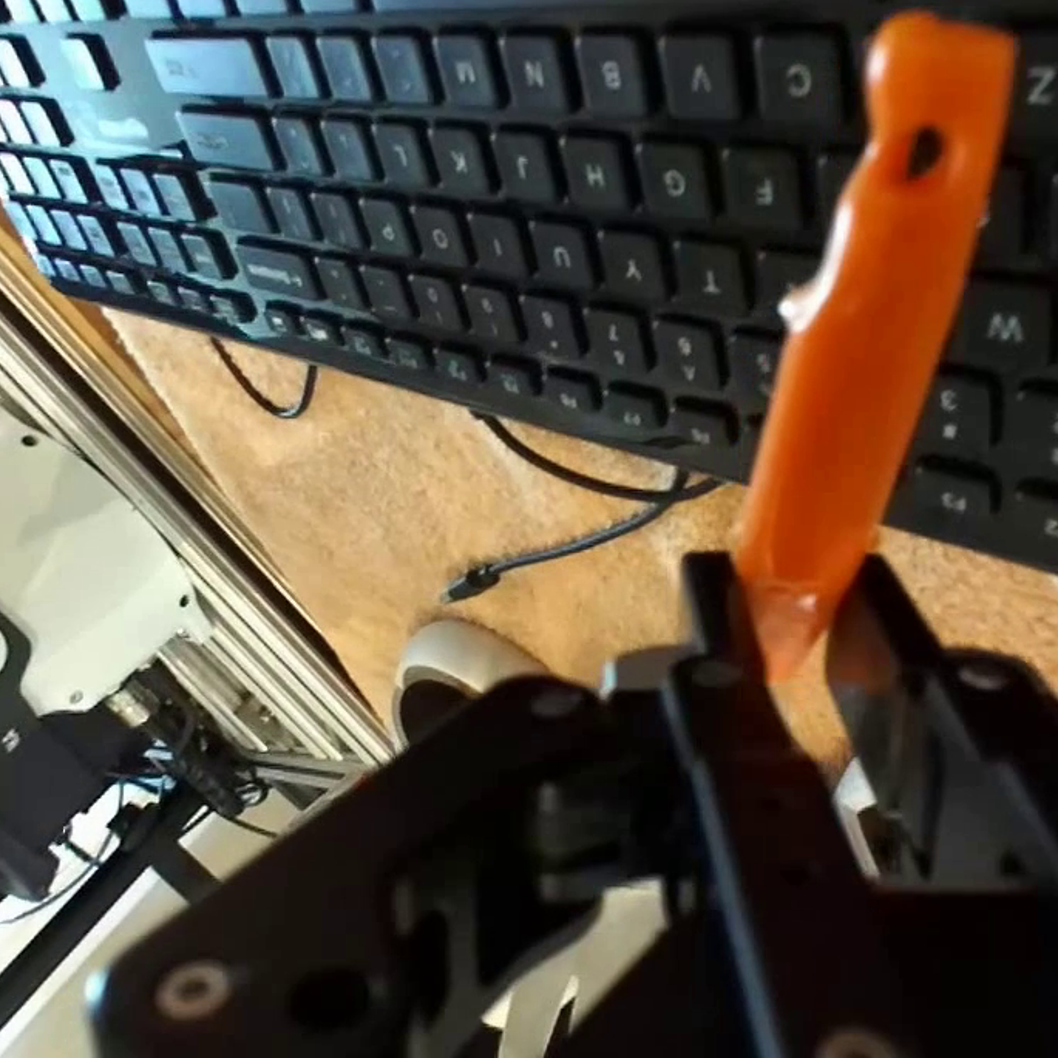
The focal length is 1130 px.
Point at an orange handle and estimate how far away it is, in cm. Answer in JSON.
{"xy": [867, 314], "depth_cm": 12.4}
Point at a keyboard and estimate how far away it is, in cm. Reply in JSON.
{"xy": [454, 167], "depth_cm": 24.2}
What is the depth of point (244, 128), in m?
0.28
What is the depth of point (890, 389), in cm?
13.1
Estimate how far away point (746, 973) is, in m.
0.07
